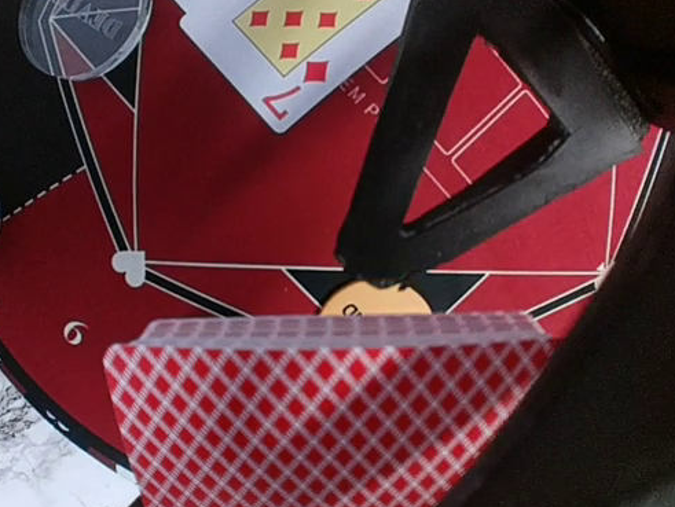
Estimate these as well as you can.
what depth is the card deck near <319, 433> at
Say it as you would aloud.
six centimetres
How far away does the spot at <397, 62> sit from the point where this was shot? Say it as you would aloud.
eight centimetres
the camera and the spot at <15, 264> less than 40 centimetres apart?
yes
